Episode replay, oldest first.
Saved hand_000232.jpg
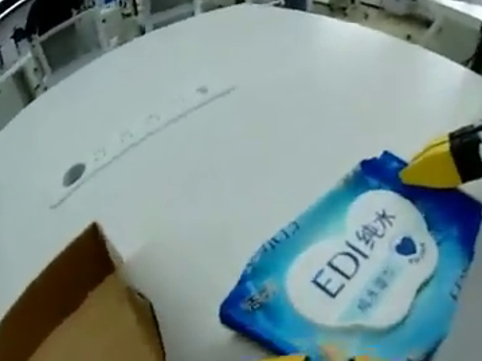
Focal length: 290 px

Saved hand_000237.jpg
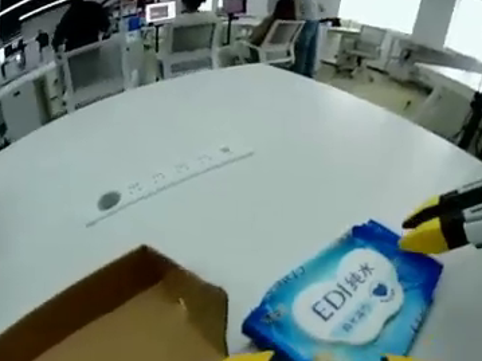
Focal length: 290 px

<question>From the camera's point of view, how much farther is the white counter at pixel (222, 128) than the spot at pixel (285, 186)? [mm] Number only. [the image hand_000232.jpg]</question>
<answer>79</answer>
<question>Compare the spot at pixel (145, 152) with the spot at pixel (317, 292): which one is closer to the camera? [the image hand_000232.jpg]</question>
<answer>spot at pixel (317, 292)</answer>
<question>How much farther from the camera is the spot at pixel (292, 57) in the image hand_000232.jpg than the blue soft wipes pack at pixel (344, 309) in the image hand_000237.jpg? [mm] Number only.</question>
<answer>266</answer>
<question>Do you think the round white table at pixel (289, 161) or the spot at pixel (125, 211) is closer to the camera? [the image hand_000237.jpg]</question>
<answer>spot at pixel (125, 211)</answer>
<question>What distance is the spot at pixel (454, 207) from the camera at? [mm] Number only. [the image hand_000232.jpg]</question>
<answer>165</answer>
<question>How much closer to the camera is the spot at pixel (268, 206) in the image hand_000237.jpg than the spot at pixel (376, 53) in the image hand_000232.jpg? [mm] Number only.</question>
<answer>96</answer>
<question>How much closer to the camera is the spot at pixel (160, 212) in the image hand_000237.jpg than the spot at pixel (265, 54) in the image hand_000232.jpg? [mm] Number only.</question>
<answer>112</answer>
